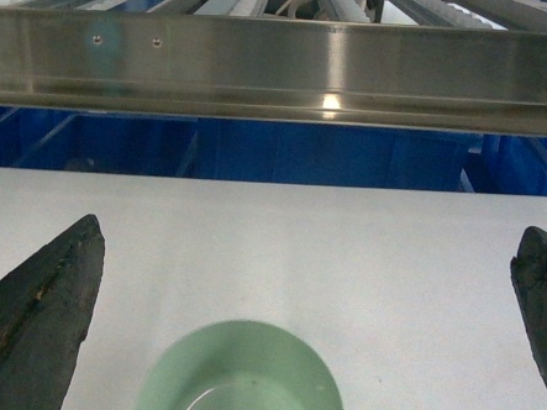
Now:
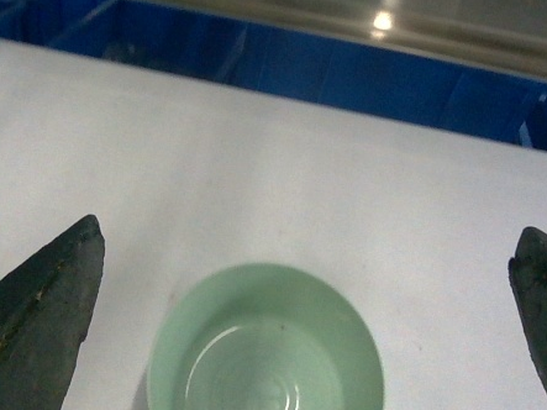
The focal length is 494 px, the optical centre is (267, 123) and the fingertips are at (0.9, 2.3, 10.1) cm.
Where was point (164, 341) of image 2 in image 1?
[144, 405]
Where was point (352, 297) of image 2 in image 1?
[314, 345]
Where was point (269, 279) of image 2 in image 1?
[235, 337]
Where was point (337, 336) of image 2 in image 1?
[303, 381]
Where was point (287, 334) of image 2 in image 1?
[259, 388]
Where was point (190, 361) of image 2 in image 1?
out of view
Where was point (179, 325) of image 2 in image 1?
[156, 390]
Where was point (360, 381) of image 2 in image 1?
out of view
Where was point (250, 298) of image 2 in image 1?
[220, 359]
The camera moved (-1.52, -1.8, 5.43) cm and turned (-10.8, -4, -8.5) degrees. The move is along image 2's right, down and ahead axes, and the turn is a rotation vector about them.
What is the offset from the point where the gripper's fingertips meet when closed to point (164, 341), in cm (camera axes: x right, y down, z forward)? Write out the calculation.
Same point in image 1: (144, 405)
Lens distortion: small
With the camera's turn undone = (144, 405) rotated by (10.8, 4, 8.5) degrees = (158, 273)
Disparity in y = 273 - 341 = -68 px
Pixels from centre = 273 - 123 = 150 px
Depth = (focal length · move down - pixels from centre · move ahead) / disparity = (494 · (-1.8) - 150 · 5.43) / (-68) = (-889.2 - 814.5) / (-68) = -1703.7 / (-68) = 25.1 cm
Right of the camera = (x - centre x) · depth / focal length = (164 - 267) · 25.1 / 494 = -5.2 cm
Down from the camera = (y - centre y) · depth / focal length = (341 - 123) · 25.1 / 494 = 11.1 cm
Offset = (right, down, depth) - fingertips = (-5.2, 11.1, 25.1) - (0.9, 2.3, 10.1) = (-6.1, 8.8, 15.0) cm
Would the fingertips close on that exact spot? no
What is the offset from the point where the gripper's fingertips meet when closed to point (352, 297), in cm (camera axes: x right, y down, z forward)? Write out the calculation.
Same point in image 1: (314, 345)
Lens distortion: small
With the camera's turn undone = (314, 345) rotated by (10.8, 4, 8.5) degrees = (320, 249)
Disparity in y = 249 - 297 = -48 px
Pixels from centre = 249 - 123 = 126 px
Depth = (focal length · move down - pixels from centre · move ahead) / disparity = (494 · (-1.8) - 126 · 5.43) / (-48) = (-889.2 - 684.18) / (-48) = -1573.38 / (-48) = 32.8 cm
Right of the camera = (x - centre x) · depth / focal length = (352 - 267) · 32.8 / 494 = 5.6 cm
Down from the camera = (y - centre y) · depth / focal length = (297 - 123) · 32.8 / 494 = 11.6 cm
Offset = (right, down, depth) - fingertips = (5.6, 11.6, 32.8) - (0.9, 2.3, 10.1) = (4.7, 9.3, 22.7) cm
Would the fingertips close on that exact spot? no
